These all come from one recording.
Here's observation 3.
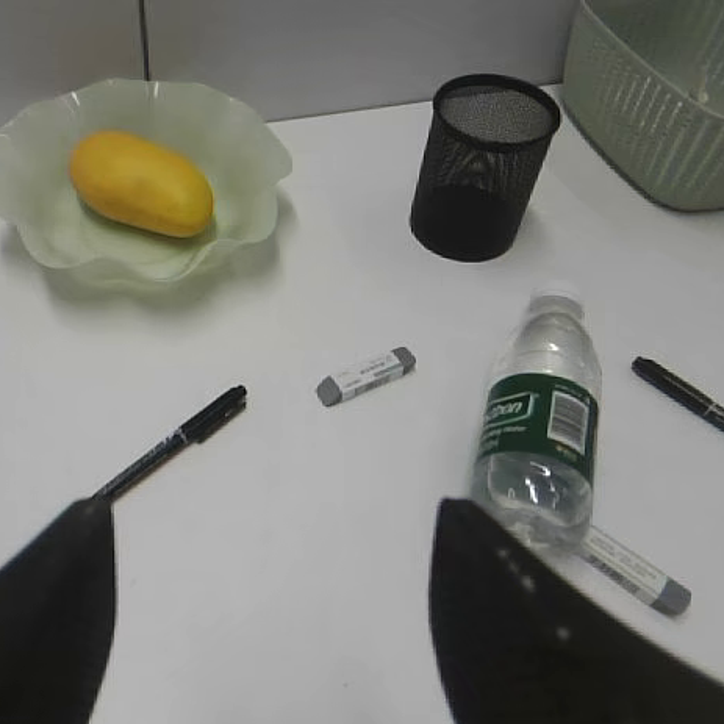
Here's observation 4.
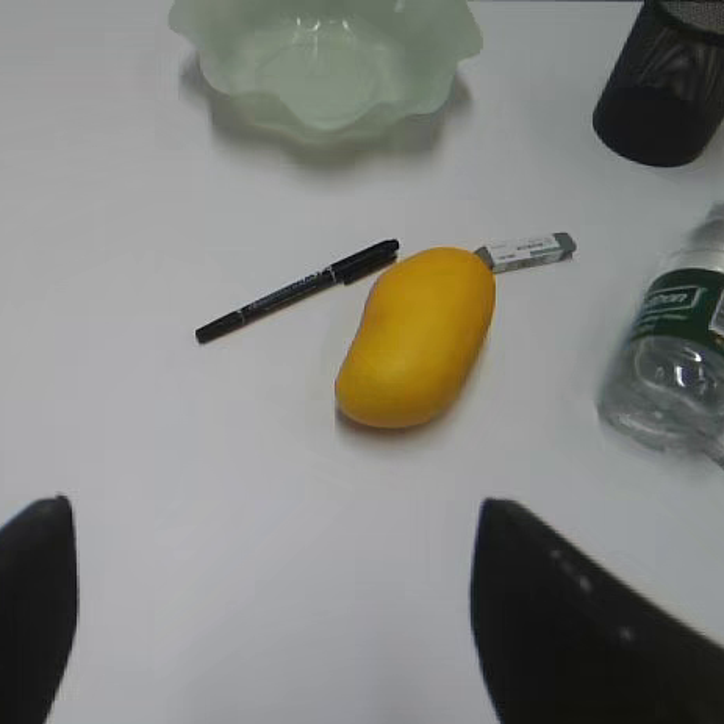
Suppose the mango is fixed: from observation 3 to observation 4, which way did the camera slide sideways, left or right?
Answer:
Left.
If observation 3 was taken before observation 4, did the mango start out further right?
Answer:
No.
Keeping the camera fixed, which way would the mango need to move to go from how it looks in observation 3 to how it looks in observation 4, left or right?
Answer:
Right.
